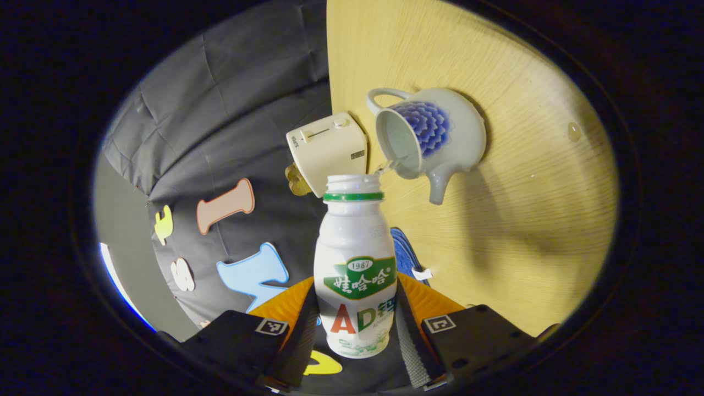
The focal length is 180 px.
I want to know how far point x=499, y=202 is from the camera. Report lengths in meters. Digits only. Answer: 0.12
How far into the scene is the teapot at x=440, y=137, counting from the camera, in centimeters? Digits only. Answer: 9
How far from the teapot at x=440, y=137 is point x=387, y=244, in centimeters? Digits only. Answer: 8
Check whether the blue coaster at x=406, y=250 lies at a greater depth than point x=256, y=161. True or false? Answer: False.
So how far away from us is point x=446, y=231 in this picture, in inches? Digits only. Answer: 9
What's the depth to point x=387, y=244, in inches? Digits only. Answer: 4
